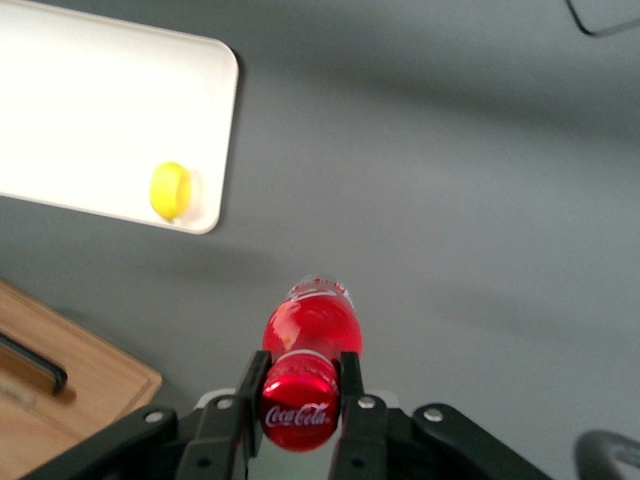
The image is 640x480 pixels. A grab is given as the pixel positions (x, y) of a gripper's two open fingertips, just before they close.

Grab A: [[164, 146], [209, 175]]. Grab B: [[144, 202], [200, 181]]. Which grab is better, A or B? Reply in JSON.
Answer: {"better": "B", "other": "misses"}

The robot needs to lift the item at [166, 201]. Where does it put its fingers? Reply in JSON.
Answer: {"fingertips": [[148, 188], [195, 194]]}

